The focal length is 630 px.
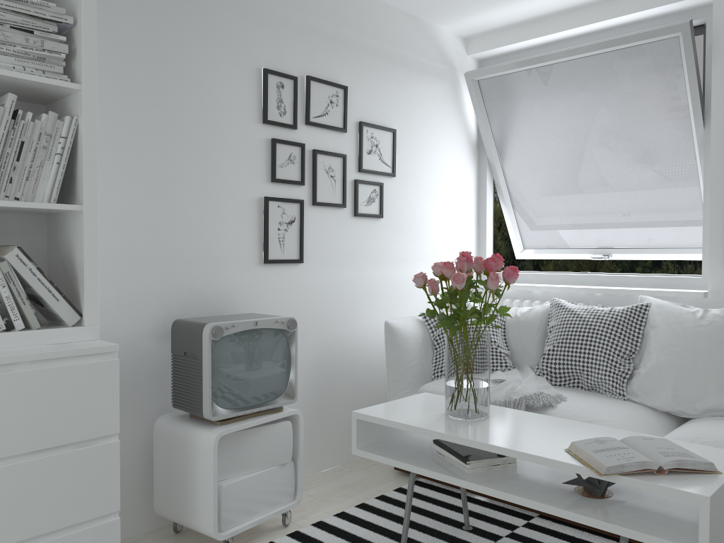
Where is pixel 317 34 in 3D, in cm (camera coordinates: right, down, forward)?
(-22, -117, 309)

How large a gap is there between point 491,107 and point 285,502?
2.68 metres

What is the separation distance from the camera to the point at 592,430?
2.09 metres

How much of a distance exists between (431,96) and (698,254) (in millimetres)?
1799

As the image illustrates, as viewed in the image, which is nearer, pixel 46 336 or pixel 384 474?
pixel 46 336

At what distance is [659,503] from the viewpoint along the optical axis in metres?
1.82

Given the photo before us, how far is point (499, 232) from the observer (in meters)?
8.87

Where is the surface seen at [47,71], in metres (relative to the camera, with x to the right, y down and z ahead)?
(-0.97, -0.61, 1.93)

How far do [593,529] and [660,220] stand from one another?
1.97 meters

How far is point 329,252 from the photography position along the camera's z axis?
318 cm

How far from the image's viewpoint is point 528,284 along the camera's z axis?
12.5 ft

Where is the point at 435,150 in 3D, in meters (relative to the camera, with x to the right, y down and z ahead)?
(0.45, -0.73, 3.82)

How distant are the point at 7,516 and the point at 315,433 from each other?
1614 millimetres

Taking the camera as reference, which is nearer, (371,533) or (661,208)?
(371,533)

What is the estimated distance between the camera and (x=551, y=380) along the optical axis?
3.08m

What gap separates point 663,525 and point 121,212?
2064 mm

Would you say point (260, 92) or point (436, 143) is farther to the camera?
point (436, 143)

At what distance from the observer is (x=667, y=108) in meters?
3.32

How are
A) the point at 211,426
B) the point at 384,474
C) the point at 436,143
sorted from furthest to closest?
the point at 436,143 > the point at 384,474 > the point at 211,426

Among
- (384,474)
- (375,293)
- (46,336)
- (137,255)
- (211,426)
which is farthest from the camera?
(375,293)

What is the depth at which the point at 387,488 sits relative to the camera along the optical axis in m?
2.95

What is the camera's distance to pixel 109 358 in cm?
191

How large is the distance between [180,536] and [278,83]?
198 centimetres
